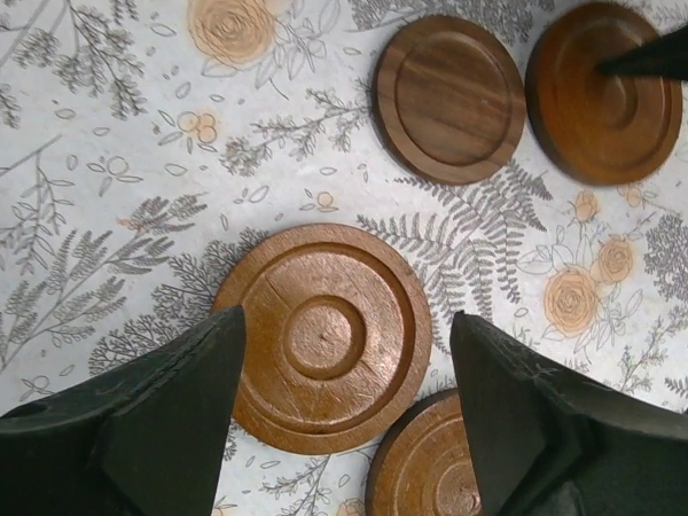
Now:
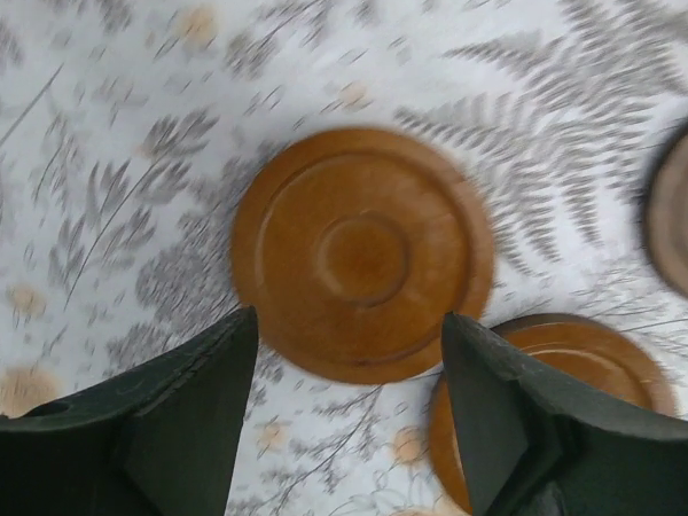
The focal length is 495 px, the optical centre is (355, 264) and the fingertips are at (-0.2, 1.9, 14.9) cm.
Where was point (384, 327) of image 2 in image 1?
[339, 397]
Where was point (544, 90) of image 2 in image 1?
[459, 215]
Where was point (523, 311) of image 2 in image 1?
[445, 385]
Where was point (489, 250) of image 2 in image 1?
[427, 329]
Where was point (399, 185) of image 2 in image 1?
[361, 273]
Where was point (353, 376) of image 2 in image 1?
[310, 446]
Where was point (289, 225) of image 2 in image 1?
[266, 301]
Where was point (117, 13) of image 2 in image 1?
[129, 101]
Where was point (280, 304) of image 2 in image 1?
[250, 375]
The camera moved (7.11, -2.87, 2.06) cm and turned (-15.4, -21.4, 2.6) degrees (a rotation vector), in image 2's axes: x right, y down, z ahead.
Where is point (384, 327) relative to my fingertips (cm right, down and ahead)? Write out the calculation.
Match in image 1: (339, 397)
Lens distortion: small
With the camera's turn undone = (339, 397) rotated by (15.4, 21.4, -2.6) degrees = (532, 259)
Shift in x = 532 - 384 = 148 px
Pixels from centre = 532 - 355 = 177 px
Depth = (focal length · move right - pixels from centre · move ahead) / shift = (495 · 7.11 - 177 · 2.06) / 148 = (3519.45 - 364.62) / 148 = 3154.83 / 148 = 21.3 cm
Right of the camera = (x - centre x) · depth / focal length = (384 - 355) · 21.3 / 495 = 1.2 cm
Down from the camera = (y - centre y) · depth / focal length = (327 - 264) · 21.3 / 495 = 2.7 cm
From the fingertips = (right, down, depth) - fingertips = (1.2, 2.7, 21.3) - (-0.2, 1.9, 14.9) = (1.4, 0.8, 6.4) cm
Would closing now pinch that exact spot? no
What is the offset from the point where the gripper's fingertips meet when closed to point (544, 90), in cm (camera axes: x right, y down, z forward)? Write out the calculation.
Match in image 1: (459, 215)
Lens distortion: small
With the camera's turn undone = (459, 215) rotated by (15.4, 21.4, -2.6) degrees = (692, 38)
Shift in x = 692 - 544 = 148 px
Pixels from centre = 692 - 355 = 337 px
Depth = (focal length · move right - pixels from centre · move ahead) / shift = (495 · 7.11 - 337 · 2.06) / 148 = (3519.45 - 694.22) / 148 = 2825.23 / 148 = 19.1 cm
Right of the camera = (x - centre x) · depth / focal length = (544 - 355) · 19.1 / 495 = 7.3 cm
Down from the camera = (y - centre y) · depth / focal length = (90 - 264) · 19.1 / 495 = -6.7 cm
From the fingertips = (right, down, depth) - fingertips = (7.3, -6.7, 19.1) - (-0.2, 1.9, 14.9) = (7.5, -8.6, 4.2) cm
Would closing now pinch that exact spot? no
